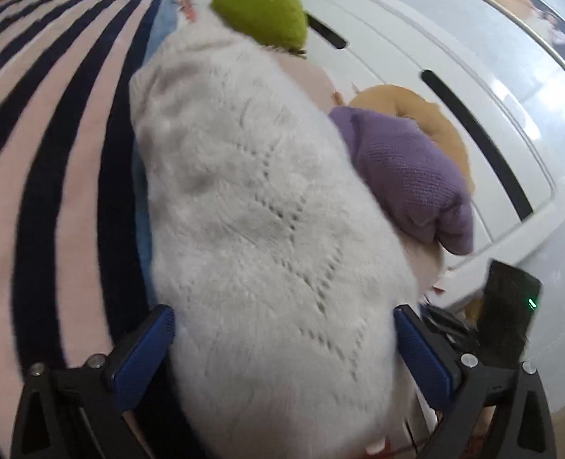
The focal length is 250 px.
Question: please estimate depth for the surface at (83, 345)
Answer: I'd estimate 97 millimeters.

Question: Tell me how far into the scene the surface at (77, 241) sits, measured from the camera.
Answer: I'd say 125 millimeters.

Question: i need the depth for the surface at (78, 166)
Answer: Its depth is about 147 millimeters.

Question: The surface at (419, 228) is how far from the camera?
Answer: Roughly 333 millimeters.

Question: From the camera's point of view, is the surface at (346, 326) or the surface at (206, 190) farther away?
Answer: The surface at (206, 190) sits farther back.

Question: In three-dimensional space, how far apart are the surface at (419, 228) and the surface at (206, 190)?
Answer: Estimated: 322 millimeters.

Question: How far is it from the surface at (77, 241) over to the surface at (346, 326)?
Answer: That's roughly 166 millimeters.

Question: Report the depth value at the surface at (237, 144).
Answer: 116 millimeters.

